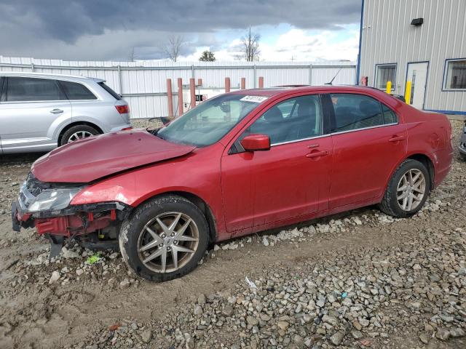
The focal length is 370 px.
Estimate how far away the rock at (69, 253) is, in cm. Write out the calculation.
Endpoints: (61, 250), (79, 257)
True size ≈ 18.4 cm
Apparent size = √((79 − 61)² + (257 − 250)²) = 19 px
Depth = focal length × true size / apparent size = 370 × 18.4 / 19 = 358.3 cm
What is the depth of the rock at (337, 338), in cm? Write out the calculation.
Endpoints: (329, 337), (343, 337)
True size ≈ 9.4 cm
Apparent size = 343 − 329 = 14 px
Depth = focal length × true size / apparent size = 370 × 9.4 / 14 = 248.4 cm
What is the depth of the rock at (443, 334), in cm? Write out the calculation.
Endpoints: (435, 334), (450, 334)
True size ≈ 10.0 cm
Apparent size = 450 − 435 = 15 px
Depth = focal length × true size / apparent size = 370 × 10.0 / 15 = 246.7 cm
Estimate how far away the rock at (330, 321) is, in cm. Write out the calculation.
Endpoints: (322, 316), (337, 323)
True size ≈ 11.7 cm
Apparent size = √((337 − 322)² + (323 − 316)²) = 17 px
Depth = focal length × true size / apparent size = 370 × 11.7 / 17 = 254.6 cm
